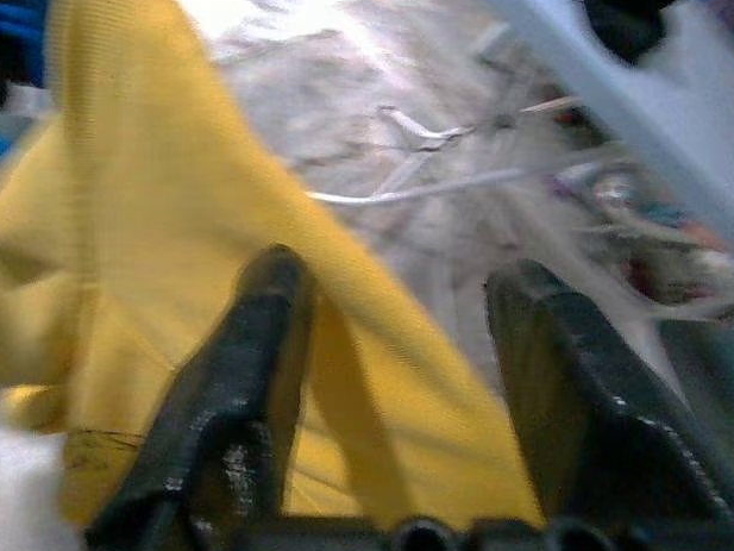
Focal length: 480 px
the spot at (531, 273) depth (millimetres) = 93
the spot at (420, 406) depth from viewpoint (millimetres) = 99
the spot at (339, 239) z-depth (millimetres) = 101
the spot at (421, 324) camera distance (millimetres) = 103
